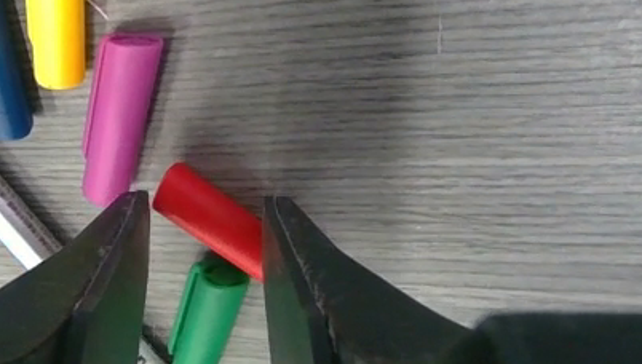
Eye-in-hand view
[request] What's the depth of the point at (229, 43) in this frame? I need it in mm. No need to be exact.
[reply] 139mm
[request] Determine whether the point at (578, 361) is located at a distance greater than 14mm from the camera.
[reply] yes
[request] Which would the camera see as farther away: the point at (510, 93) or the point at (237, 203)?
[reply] the point at (237, 203)
